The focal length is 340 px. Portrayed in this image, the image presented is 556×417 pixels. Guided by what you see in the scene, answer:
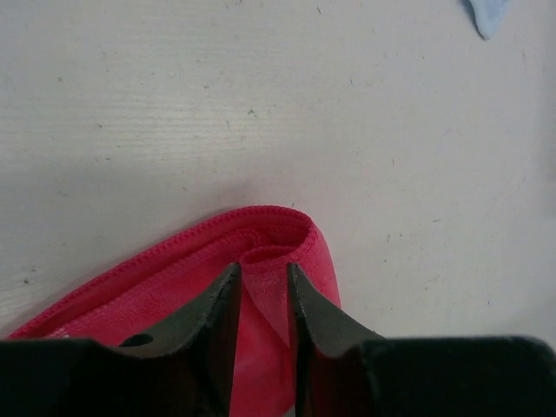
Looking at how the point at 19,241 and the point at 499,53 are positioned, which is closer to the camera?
the point at 19,241

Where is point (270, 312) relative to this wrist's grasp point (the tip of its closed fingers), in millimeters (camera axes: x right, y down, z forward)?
(0, 36, 53)

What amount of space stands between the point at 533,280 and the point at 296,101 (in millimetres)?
398

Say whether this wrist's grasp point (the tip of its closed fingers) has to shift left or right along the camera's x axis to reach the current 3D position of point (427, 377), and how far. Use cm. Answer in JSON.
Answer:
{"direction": "right", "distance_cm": 2.2}

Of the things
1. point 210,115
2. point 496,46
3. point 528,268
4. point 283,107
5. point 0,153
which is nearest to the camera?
point 0,153

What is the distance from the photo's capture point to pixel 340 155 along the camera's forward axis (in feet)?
0.845

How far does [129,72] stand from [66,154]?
5.6 centimetres

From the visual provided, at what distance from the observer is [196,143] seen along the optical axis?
0.677 feet

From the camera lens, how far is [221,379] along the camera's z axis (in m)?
0.096

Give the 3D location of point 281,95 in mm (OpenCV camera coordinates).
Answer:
(-2, -78, 229)

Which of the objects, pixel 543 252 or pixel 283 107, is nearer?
pixel 283 107

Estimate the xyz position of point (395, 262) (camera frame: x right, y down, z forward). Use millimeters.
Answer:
(100, 46, 301)

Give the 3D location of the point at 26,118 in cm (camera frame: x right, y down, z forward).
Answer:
(-12.7, -4.6, 16.6)

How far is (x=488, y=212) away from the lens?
0.359 metres

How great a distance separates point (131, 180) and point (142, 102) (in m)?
0.044

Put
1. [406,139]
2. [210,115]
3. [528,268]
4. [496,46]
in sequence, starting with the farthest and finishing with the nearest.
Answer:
[528,268] → [496,46] → [406,139] → [210,115]

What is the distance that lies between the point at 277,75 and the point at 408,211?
16.5cm

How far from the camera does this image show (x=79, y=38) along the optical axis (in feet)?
0.564

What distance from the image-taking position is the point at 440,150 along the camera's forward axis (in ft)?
1.017

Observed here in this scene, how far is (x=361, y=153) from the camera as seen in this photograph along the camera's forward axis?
0.267m

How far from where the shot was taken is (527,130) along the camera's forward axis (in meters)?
0.375

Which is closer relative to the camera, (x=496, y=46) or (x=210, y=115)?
(x=210, y=115)

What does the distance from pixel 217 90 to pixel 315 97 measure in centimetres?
7.2

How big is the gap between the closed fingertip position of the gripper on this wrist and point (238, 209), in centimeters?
7.1

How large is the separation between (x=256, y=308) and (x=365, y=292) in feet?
0.360

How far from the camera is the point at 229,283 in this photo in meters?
0.117

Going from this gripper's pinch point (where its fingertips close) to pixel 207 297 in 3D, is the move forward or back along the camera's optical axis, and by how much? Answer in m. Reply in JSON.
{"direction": "back", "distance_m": 0.046}
